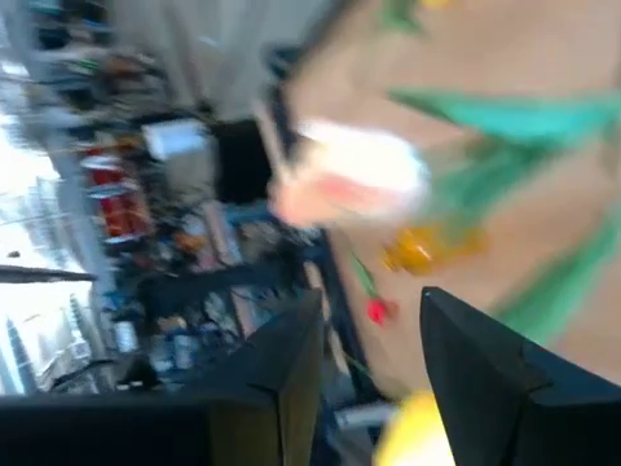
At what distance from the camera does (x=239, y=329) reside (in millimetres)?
2406

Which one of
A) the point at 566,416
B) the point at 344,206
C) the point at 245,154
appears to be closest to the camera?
the point at 566,416

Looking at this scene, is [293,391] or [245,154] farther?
[245,154]

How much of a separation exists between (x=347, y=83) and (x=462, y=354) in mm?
705

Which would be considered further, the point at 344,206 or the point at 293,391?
the point at 344,206

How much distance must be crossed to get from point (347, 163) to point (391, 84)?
499 millimetres

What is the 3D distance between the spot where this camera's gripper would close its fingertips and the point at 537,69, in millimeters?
406

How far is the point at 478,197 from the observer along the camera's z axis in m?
0.52

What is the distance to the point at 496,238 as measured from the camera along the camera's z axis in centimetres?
51.5

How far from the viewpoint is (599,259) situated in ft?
1.32

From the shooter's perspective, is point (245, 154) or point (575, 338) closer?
point (575, 338)

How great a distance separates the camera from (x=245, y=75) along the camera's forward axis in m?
3.52

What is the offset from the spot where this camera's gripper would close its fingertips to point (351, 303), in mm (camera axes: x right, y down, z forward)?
(78, 145, 867)

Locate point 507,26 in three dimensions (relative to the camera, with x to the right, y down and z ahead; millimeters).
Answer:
(204, -213, 420)

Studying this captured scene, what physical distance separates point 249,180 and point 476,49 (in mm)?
2706

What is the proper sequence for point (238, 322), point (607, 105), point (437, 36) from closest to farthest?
point (607, 105) → point (437, 36) → point (238, 322)

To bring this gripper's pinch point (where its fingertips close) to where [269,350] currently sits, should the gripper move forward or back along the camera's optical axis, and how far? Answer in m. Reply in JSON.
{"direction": "back", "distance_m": 0.039}

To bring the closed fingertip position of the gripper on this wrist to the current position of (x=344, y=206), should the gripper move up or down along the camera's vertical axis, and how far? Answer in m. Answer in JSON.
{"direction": "up", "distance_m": 0.029}

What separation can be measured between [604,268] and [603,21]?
0.23 metres

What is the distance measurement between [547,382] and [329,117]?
79.5 centimetres

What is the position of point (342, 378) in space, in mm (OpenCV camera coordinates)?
(83, 374, 1084)

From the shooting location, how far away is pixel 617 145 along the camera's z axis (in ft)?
1.18

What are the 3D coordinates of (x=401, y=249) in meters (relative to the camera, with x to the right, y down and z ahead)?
(0.113, 0.020, 0.515)

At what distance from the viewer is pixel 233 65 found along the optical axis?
3.67 m

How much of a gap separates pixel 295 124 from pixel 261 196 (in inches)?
89.68

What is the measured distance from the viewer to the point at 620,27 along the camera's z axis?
0.33 m

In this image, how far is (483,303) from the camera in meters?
0.57
